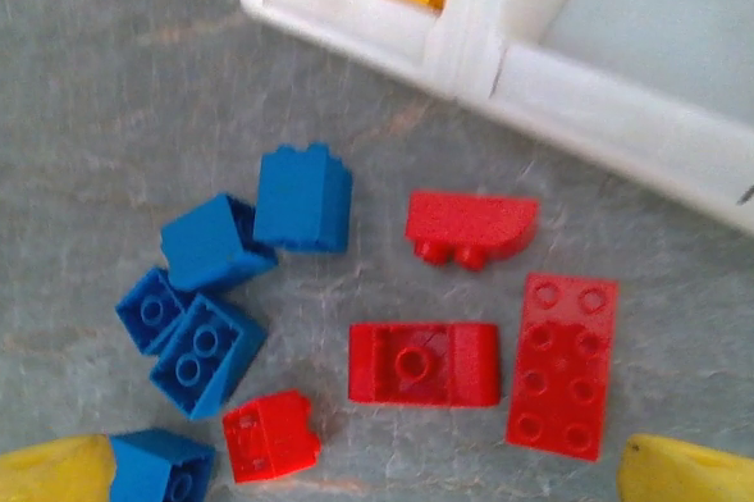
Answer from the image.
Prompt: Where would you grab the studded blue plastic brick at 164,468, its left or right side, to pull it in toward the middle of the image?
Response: right

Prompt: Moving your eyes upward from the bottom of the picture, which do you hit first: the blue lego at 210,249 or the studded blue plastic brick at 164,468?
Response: the studded blue plastic brick

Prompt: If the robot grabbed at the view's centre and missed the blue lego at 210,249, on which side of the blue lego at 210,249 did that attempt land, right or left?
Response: right

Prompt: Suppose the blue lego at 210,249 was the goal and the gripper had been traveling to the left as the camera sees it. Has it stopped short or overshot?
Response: stopped short

